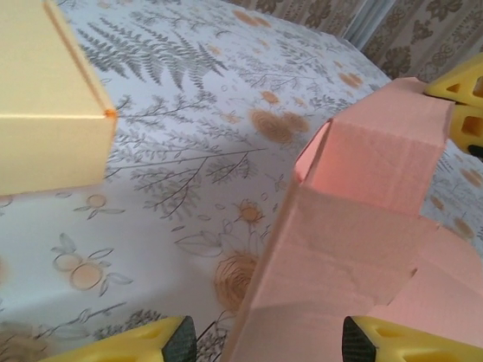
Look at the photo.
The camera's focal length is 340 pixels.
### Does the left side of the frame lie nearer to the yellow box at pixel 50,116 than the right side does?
Yes

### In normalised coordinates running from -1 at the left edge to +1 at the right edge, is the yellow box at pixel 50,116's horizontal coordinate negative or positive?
Negative

